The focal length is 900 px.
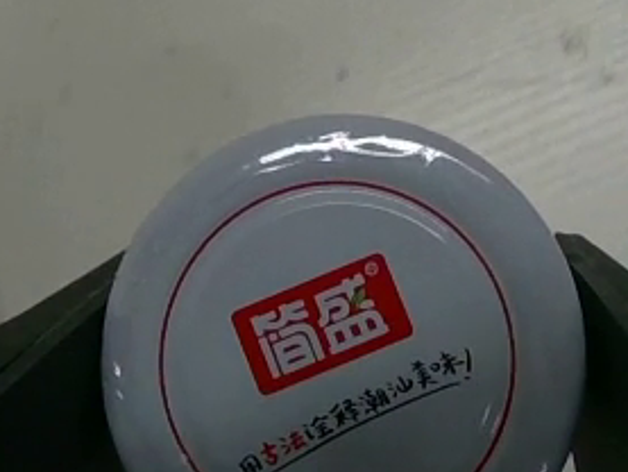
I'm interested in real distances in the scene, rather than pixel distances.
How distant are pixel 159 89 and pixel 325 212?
0.497ft

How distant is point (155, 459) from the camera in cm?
10.6

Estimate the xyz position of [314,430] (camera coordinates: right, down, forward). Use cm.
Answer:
(0.0, 2.2, 10.3)

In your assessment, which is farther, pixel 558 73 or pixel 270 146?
pixel 558 73

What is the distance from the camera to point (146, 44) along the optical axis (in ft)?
0.814

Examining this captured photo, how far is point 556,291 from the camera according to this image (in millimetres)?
107

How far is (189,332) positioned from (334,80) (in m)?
0.144

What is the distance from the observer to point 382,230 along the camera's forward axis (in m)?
0.106

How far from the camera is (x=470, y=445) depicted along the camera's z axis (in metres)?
0.103

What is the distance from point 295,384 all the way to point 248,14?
6.34 inches

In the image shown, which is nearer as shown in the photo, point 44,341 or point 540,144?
point 44,341

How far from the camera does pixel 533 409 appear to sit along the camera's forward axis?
10.4 centimetres

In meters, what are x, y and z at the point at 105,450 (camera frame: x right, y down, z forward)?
(-0.026, 0.027, 0.118)

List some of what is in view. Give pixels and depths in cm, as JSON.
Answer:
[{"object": "white-capped bottle", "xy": [341, 352], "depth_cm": 10.4}]

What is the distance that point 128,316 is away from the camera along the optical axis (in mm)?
109

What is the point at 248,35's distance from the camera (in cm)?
24.4

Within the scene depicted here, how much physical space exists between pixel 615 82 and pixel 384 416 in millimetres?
154
